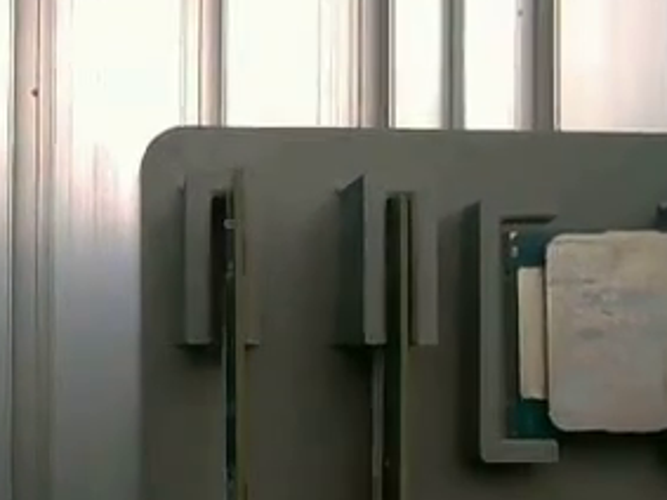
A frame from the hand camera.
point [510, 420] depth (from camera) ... 21 cm
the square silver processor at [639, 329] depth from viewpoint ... 21 cm
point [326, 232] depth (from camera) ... 21 cm
